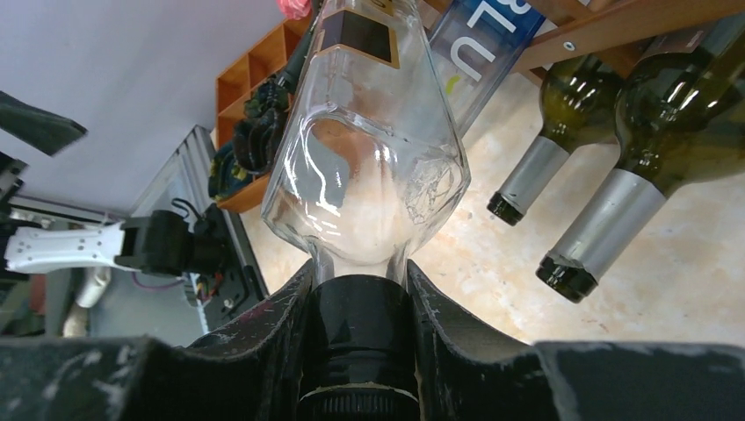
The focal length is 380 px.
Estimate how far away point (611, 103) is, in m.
0.259
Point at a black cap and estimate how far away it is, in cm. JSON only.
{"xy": [570, 280], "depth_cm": 19.4}
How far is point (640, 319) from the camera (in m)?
0.301
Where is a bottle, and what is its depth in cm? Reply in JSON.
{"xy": [678, 105], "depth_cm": 17.6}
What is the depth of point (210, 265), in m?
0.583
